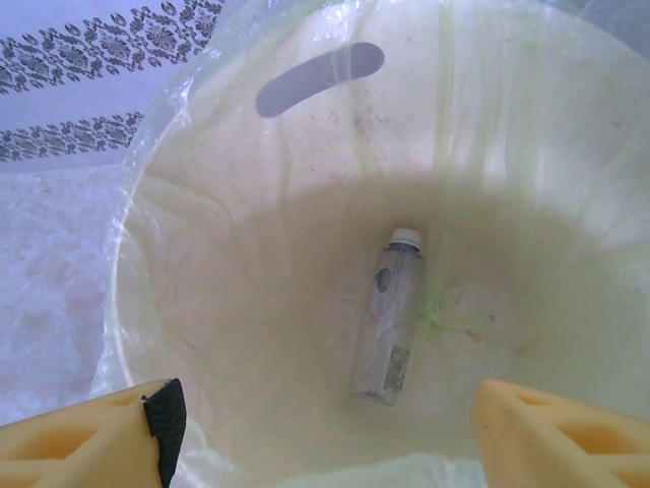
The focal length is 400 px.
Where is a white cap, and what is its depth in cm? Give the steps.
Pixel: (402, 236)
Endpoints: (392, 234), (419, 240)
Size in the image = sqrt((419 - 392)**2 + (240 - 234)**2) = 28 px
True size ~ 3.1 cm
Distance = focal length * true size / size in the image = 400 * 3.1 / 28 = 44.3 cm
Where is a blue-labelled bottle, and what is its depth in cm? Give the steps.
Pixel: (387, 334)
Endpoints: (371, 399), (411, 230)
Size in the image = sqrt((411 - 371)**2 + (399 - 230)**2) = 174 px
True size ~ 18.2 cm
Distance = focal length * true size / size in the image = 400 * 18.2 / 174 = 41.8 cm
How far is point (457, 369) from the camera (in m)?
0.412
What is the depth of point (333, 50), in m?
0.247
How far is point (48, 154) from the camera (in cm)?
65.5
